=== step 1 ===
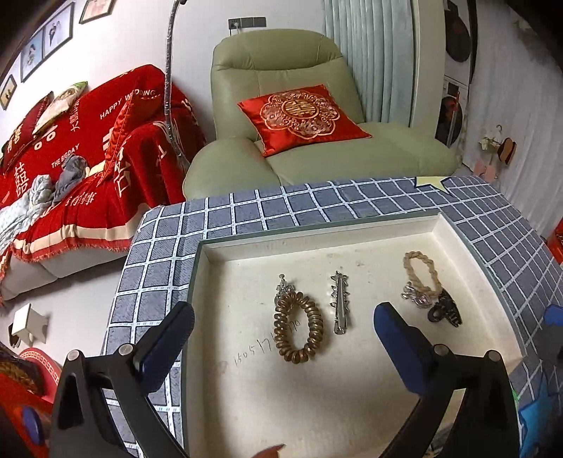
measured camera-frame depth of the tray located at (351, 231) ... 8.8 inches
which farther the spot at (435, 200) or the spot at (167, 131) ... the spot at (167, 131)
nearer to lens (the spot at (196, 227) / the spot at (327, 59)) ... the spot at (196, 227)
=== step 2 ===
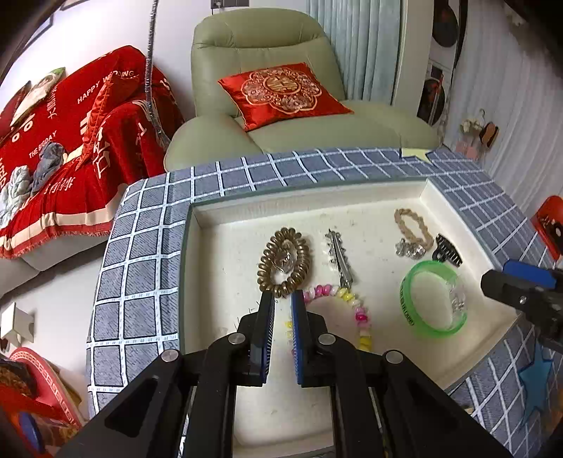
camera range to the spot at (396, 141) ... 23.4 inches
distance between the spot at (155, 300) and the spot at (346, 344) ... 6.5 inches
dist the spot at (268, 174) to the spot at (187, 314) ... 8.4 inches
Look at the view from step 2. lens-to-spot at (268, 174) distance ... 11.3 inches
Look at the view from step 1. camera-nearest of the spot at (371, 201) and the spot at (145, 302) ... the spot at (145, 302)
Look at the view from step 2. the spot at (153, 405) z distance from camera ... 1.5 inches
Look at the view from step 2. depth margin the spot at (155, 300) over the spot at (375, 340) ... 0.8 inches
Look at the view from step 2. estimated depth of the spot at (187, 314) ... 5.3 inches
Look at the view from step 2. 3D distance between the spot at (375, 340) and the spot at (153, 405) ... 5.9 inches
